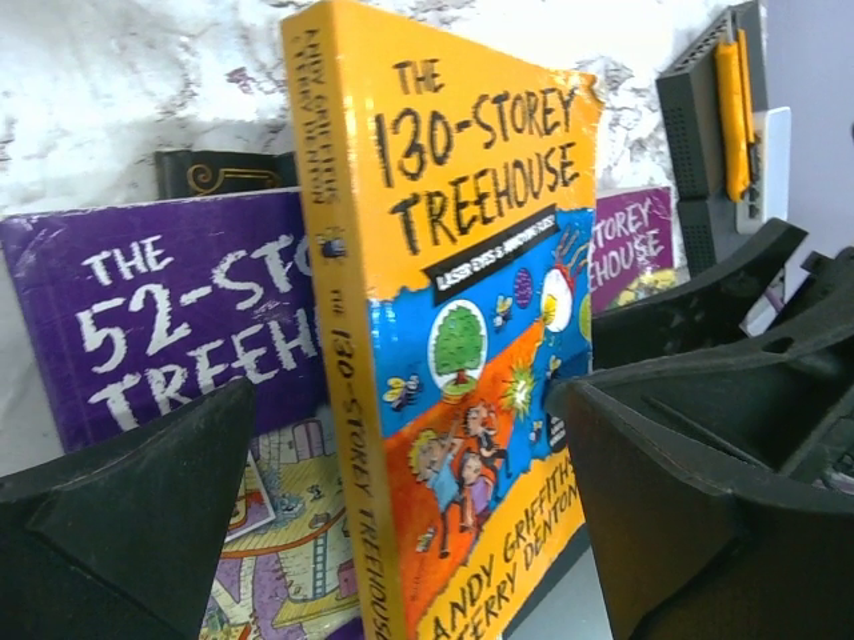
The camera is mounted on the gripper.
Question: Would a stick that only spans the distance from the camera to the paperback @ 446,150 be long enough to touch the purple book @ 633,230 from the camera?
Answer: No

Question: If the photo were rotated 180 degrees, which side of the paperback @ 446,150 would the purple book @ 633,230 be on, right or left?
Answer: Left

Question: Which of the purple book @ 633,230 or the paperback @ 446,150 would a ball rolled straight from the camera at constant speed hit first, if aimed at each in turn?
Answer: The paperback

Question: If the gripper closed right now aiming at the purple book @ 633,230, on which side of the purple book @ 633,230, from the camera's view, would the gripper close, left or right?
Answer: Left

